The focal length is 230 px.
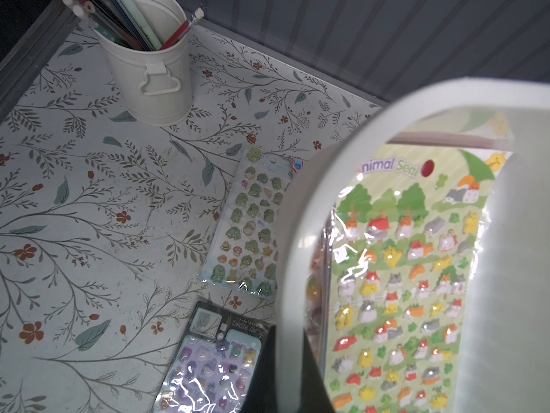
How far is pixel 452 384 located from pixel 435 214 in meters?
0.112

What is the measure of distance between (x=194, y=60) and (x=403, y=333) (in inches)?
17.29

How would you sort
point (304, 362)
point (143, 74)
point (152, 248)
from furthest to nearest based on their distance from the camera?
point (152, 248) → point (143, 74) → point (304, 362)

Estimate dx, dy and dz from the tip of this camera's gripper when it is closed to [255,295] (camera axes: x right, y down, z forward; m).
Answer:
(-0.029, 0.056, 0.202)

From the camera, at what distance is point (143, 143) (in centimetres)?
32.0

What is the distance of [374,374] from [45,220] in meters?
0.345

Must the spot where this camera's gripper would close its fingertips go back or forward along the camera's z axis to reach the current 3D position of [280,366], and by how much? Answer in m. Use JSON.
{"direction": "back", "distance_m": 0.030}

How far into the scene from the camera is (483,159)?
0.113m

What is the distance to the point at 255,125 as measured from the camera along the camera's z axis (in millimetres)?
379

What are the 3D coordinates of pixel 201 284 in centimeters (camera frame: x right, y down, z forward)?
(-8.8, 8.9, 28.7)

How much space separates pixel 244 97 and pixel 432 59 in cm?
35.8

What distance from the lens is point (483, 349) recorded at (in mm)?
135

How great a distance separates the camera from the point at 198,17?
227 millimetres

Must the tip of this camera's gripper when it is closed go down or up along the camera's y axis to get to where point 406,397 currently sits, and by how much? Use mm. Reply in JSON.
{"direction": "down", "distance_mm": 57}

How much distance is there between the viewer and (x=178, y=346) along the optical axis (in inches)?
10.17

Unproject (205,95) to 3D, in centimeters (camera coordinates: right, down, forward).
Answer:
(-10.9, -16.3, 37.0)

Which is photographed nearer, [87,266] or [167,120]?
[87,266]

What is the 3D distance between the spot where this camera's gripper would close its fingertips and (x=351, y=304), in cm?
4.0

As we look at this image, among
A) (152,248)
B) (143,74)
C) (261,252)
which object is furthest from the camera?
(261,252)

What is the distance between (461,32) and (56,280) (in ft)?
2.142

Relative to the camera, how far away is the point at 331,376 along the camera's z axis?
0.119 m

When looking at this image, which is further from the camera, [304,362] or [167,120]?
[167,120]

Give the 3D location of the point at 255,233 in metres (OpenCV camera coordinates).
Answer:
(-0.027, 0.035, 0.324)

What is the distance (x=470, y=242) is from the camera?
0.126 metres

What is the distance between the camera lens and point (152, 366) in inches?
9.85

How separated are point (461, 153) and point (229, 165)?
28.5cm
